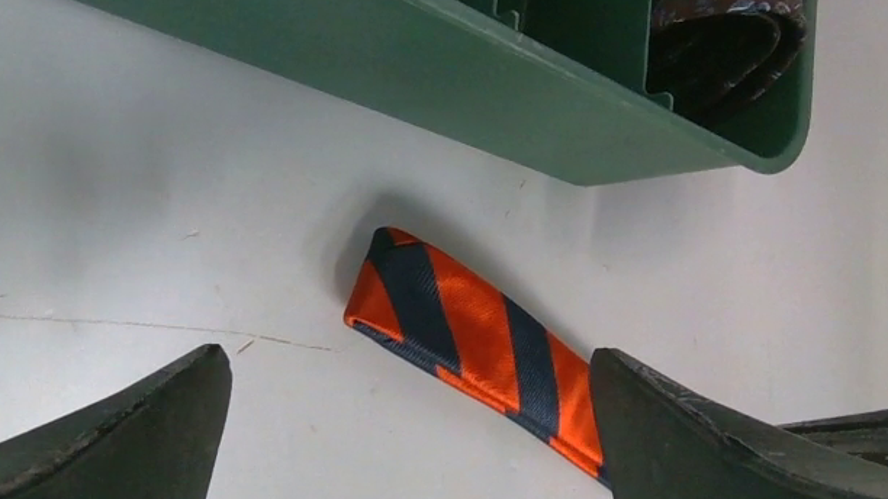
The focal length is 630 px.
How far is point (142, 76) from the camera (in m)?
0.18
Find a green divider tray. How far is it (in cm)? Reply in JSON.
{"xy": [476, 35], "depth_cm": 14.3}
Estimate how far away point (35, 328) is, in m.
0.17
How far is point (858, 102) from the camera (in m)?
0.41
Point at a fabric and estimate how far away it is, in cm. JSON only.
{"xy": [430, 311], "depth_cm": 20.8}
